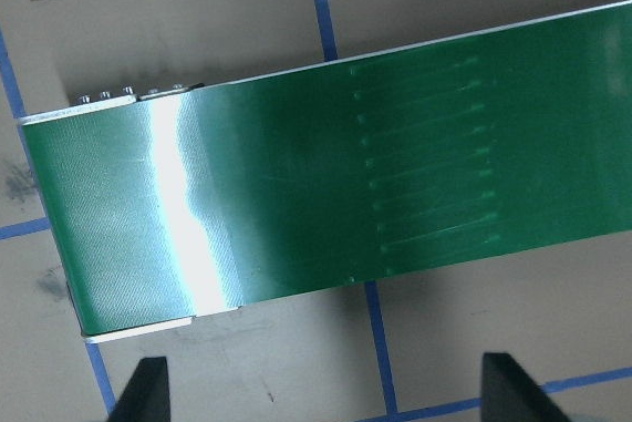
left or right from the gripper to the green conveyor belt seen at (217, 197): Left.
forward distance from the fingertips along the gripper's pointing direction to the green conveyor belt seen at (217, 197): 0.186 metres.
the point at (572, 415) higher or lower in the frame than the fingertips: Lower.
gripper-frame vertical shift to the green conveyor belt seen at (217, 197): 0.028 metres up.
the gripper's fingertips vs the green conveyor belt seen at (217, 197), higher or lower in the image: Lower.
